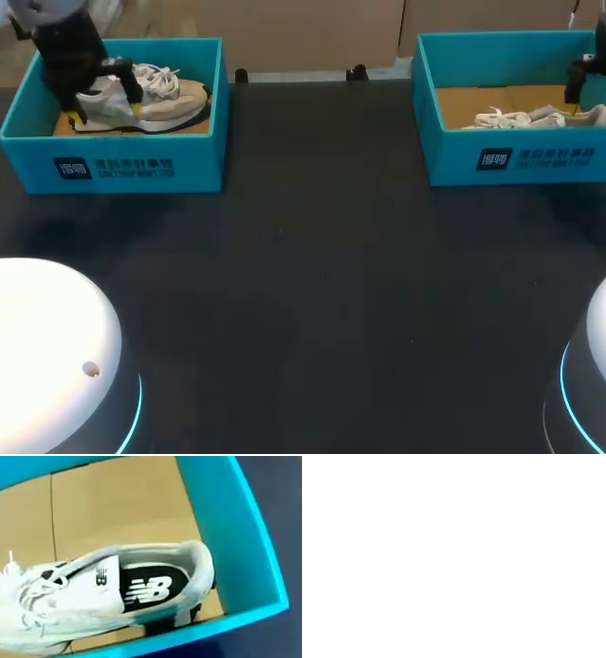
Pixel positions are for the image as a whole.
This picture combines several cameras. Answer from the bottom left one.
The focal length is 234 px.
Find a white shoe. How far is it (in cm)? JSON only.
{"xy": [95, 596], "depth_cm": 19.2}
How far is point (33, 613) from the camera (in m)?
0.197
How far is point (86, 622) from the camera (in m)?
0.188
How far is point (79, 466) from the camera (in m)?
0.322
